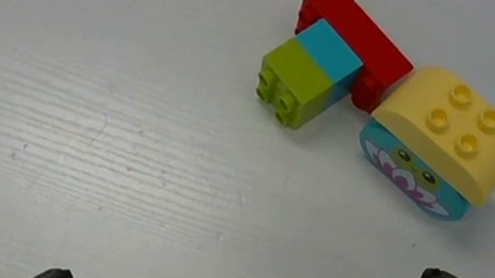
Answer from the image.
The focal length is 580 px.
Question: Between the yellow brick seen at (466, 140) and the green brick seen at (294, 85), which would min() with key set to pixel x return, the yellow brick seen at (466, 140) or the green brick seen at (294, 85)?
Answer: the green brick

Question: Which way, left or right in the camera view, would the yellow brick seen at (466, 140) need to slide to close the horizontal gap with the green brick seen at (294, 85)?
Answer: left

